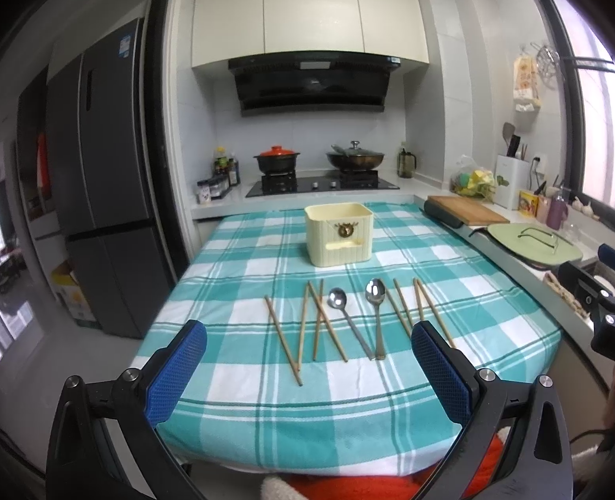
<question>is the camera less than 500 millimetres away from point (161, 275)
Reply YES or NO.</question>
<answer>NO</answer>
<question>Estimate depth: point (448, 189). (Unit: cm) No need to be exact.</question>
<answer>That's 112 centimetres.</answer>
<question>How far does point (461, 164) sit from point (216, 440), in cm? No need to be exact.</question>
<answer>I get 139 centimetres.</answer>
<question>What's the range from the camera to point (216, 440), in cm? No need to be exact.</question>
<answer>Close to 22 centimetres.</answer>
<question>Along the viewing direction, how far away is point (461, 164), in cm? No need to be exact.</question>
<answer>102 centimetres from the camera.</answer>
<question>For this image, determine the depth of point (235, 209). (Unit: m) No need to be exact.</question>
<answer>1.03 metres.</answer>
